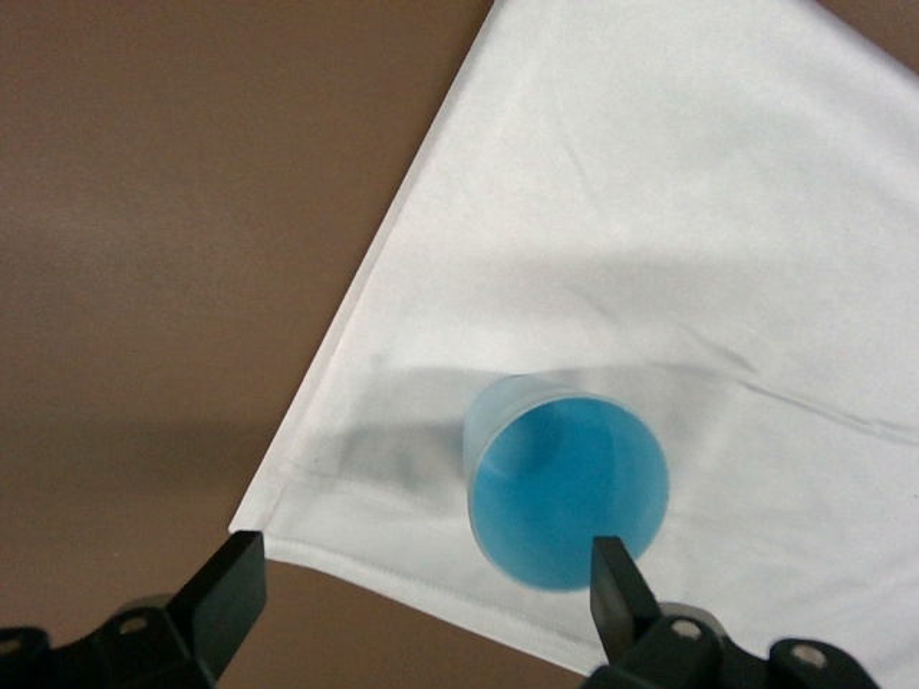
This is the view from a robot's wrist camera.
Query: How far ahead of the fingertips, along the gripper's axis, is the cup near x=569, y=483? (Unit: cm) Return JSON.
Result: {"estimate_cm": 9.8}
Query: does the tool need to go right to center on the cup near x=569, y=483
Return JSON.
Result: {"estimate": true}
